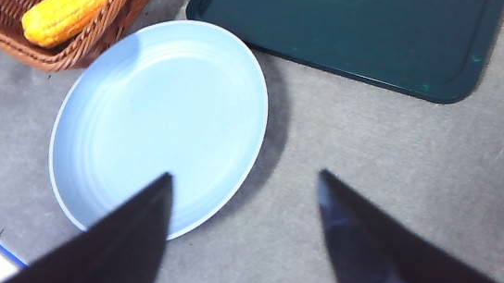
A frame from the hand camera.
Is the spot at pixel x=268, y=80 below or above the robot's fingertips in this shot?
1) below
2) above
2) above
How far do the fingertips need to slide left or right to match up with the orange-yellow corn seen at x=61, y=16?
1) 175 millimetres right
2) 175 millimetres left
2) 175 millimetres left
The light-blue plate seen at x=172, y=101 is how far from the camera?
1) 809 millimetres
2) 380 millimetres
2) 380 millimetres
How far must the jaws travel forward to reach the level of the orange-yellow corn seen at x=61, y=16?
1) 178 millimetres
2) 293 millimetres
2) 293 millimetres
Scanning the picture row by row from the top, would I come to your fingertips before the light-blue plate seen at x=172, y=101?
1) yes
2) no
2) no
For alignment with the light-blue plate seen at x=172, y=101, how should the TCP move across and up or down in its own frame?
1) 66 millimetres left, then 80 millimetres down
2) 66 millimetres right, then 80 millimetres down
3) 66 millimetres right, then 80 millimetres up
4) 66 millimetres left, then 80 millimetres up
1) 66 millimetres left, then 80 millimetres down
